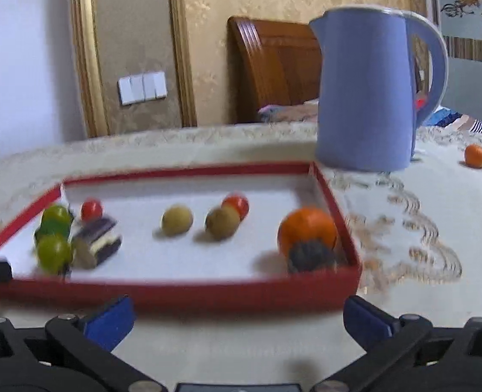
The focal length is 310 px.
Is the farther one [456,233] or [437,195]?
[437,195]

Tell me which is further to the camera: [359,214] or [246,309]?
[359,214]

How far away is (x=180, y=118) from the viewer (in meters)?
1.16

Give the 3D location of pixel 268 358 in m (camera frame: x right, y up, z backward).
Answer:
(0.016, -0.090, -0.161)

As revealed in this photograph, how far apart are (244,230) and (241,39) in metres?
1.12

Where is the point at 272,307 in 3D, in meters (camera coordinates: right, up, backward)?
(0.019, -0.067, -0.185)

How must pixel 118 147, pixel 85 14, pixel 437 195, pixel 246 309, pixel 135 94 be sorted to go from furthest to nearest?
pixel 135 94 → pixel 85 14 → pixel 118 147 → pixel 437 195 → pixel 246 309

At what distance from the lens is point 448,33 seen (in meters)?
2.58

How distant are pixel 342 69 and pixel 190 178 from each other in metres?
0.25

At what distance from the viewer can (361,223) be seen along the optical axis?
28.8cm

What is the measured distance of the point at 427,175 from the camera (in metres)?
0.39

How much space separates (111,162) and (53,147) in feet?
1.13

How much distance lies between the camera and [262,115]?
1.22m

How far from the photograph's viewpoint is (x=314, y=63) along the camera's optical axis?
1446 mm

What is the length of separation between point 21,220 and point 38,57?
2.839 ft

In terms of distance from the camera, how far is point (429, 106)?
405 mm

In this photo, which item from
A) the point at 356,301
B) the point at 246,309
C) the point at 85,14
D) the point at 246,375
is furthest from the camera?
the point at 85,14

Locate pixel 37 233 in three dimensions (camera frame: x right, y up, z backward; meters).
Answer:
(-0.201, -0.034, -0.267)

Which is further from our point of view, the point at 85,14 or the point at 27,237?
the point at 85,14

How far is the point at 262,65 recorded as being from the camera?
4.080 feet

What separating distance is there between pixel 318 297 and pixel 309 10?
168.7 centimetres

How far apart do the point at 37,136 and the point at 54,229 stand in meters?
0.86

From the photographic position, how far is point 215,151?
1.734 feet
